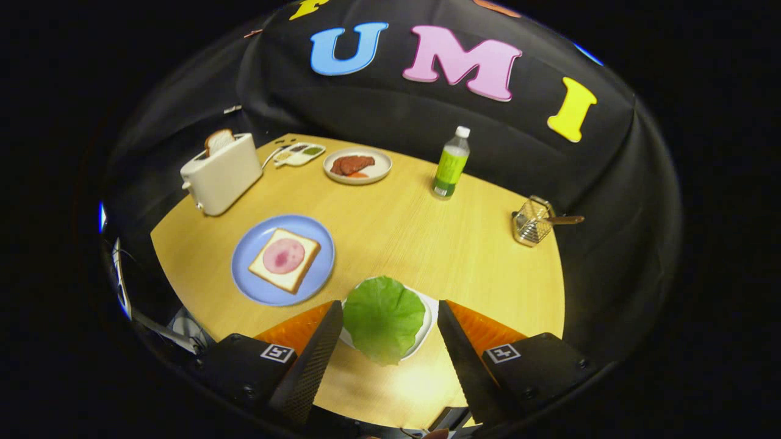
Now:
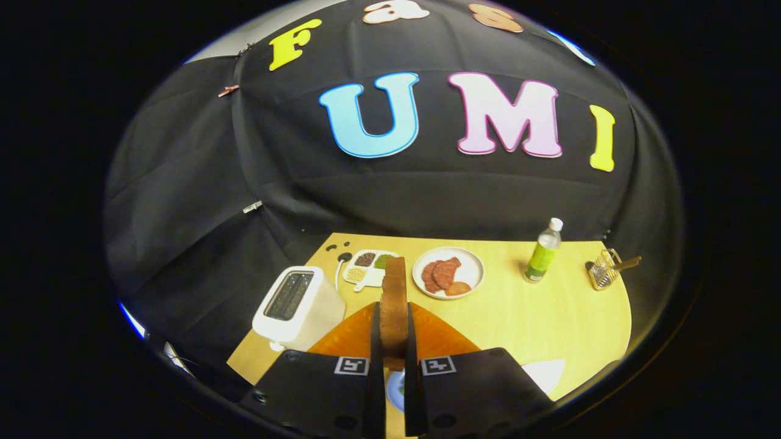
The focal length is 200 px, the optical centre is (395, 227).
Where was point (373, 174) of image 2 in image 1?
[330, 87]
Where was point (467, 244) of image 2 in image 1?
[392, 154]
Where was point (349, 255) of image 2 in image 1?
[289, 145]
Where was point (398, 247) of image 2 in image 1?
[331, 145]
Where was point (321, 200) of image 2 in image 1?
[287, 108]
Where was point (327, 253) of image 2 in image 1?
[274, 145]
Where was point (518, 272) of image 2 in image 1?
[428, 186]
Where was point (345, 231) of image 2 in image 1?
[298, 133]
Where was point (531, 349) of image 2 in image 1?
[398, 252]
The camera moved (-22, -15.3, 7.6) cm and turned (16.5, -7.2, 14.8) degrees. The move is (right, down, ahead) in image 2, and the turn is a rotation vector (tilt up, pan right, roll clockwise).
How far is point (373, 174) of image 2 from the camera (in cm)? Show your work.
In image 1: (330, 87)
Lens distortion: too large to triangulate
Estimated depth ≈ 66.5 cm
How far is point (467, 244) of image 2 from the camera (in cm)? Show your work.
In image 1: (392, 154)
Lens distortion: too large to triangulate
Estimated depth ≈ 66.3 cm
